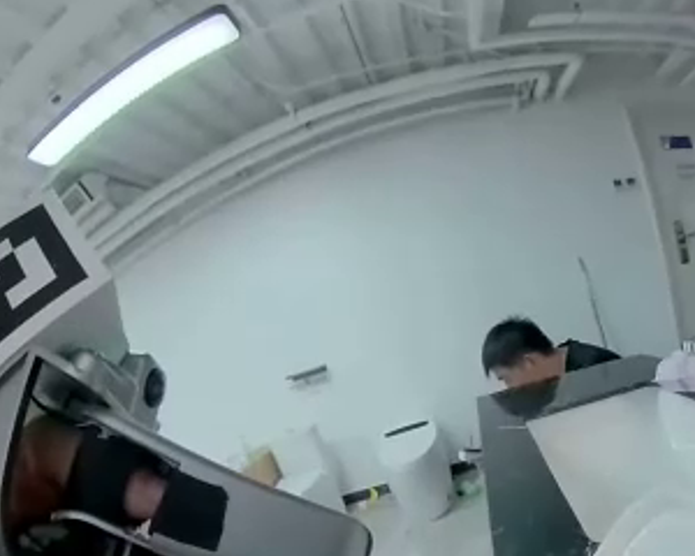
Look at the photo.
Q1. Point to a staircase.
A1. not visible

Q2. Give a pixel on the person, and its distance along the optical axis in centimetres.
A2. (517, 353), 94 cm

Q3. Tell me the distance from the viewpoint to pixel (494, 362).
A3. about 98 cm

